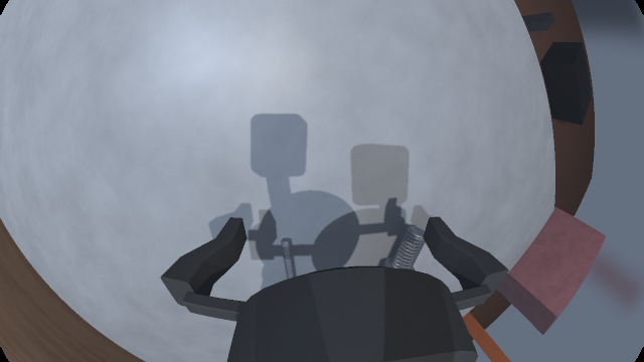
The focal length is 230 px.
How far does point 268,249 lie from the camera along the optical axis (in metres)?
0.169

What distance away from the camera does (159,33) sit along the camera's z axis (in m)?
0.100

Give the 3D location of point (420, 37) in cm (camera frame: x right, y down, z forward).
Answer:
(7.5, -11.0, 13.7)

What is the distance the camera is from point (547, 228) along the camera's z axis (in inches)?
30.92

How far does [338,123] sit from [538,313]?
146.3 centimetres

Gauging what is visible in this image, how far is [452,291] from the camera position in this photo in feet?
0.830

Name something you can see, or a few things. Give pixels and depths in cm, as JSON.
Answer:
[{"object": "bolt", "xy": [408, 249], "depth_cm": 17.3}]

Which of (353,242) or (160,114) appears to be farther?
(353,242)

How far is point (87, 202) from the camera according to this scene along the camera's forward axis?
0.394 feet

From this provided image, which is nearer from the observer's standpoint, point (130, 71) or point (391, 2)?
point (130, 71)

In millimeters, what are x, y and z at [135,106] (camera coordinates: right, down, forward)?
(-129, -52, 112)

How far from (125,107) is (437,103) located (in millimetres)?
236

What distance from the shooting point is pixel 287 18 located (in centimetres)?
11.7

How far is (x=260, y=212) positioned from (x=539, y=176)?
1.261 feet

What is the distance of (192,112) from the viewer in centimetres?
12.5

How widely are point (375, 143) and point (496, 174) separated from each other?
162 mm

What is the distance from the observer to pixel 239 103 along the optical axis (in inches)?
5.12
